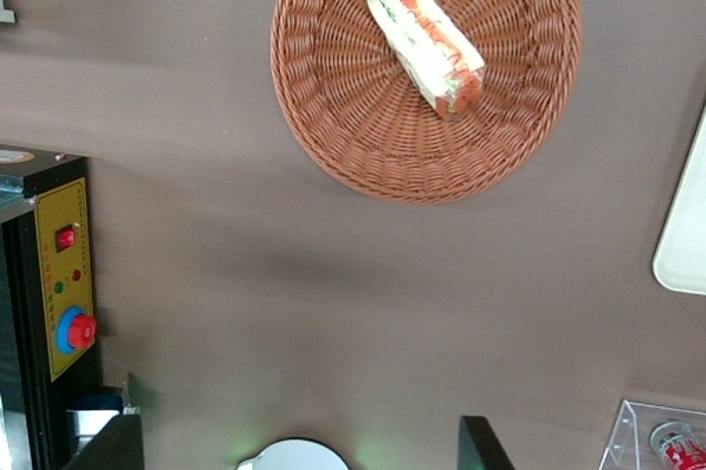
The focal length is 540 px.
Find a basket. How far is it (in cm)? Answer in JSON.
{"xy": [329, 119], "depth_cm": 57.9}
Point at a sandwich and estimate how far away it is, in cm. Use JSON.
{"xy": [425, 36], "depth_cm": 46.7}
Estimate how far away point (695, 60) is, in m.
0.532
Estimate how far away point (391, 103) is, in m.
0.574
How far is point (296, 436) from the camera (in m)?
0.760
